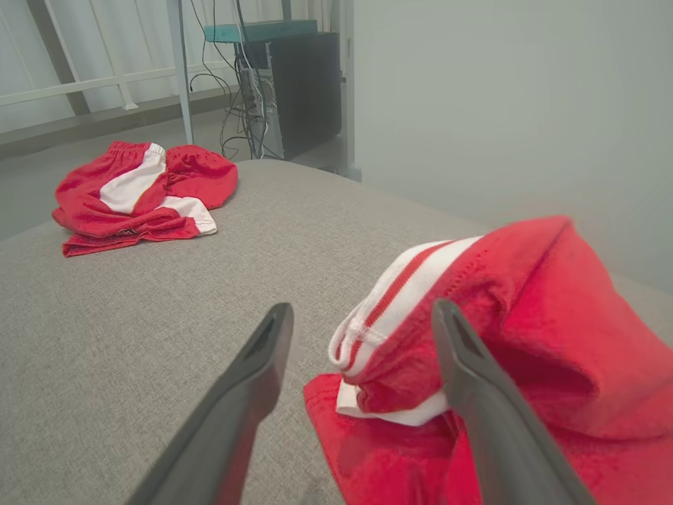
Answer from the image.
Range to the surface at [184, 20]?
1122 mm
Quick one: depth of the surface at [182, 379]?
218 mm
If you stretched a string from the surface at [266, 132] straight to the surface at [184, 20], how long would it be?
431 mm
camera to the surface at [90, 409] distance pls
208 mm
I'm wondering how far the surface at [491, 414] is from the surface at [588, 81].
546 mm
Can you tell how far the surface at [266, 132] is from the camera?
1192 mm
